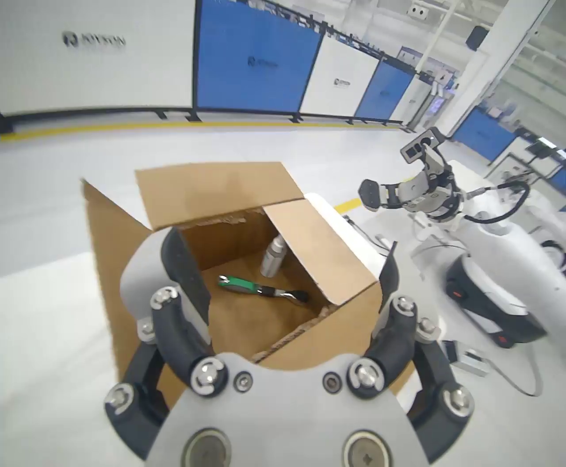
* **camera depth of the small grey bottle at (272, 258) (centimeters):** 43.3
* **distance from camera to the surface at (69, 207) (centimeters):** 114.8
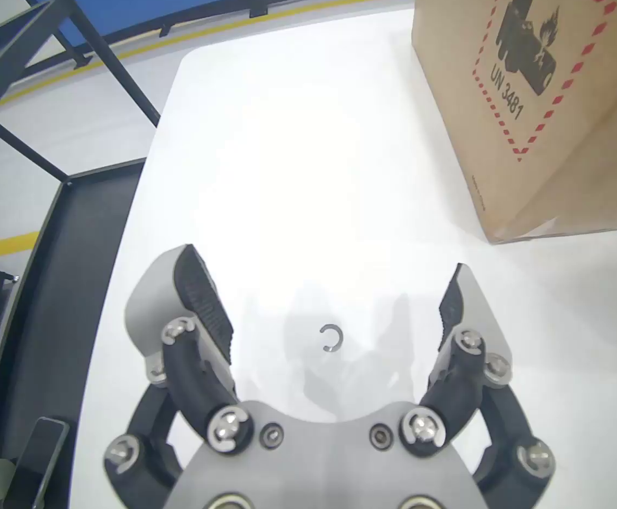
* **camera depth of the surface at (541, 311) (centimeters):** 16.3
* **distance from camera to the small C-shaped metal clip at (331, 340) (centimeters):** 18.4
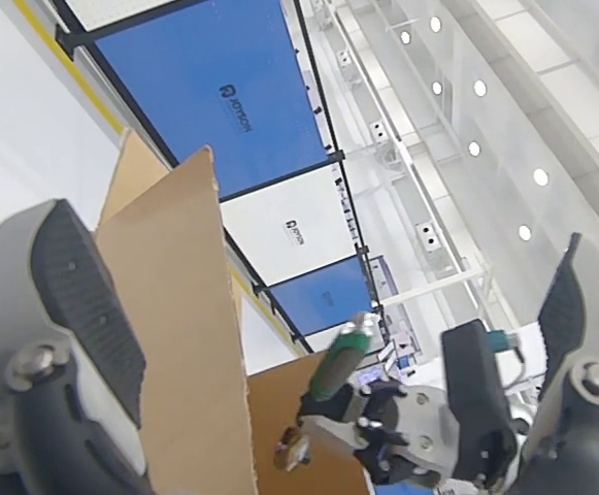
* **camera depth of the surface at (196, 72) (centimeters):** 269.1
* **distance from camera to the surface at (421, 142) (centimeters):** 1078.9
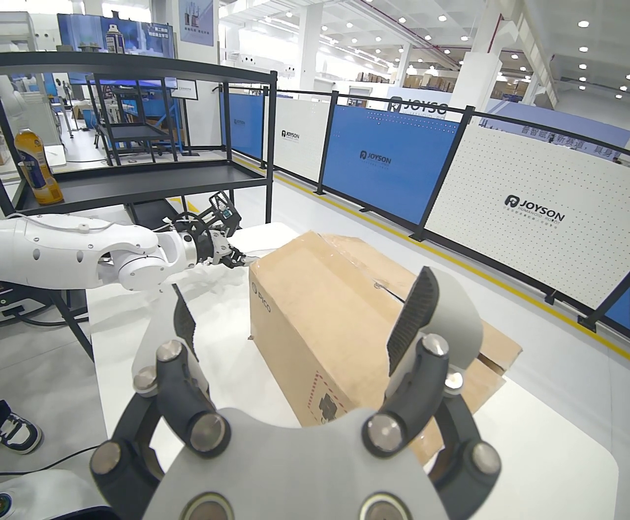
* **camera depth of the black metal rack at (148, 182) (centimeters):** 75.2
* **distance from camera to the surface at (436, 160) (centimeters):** 213.7
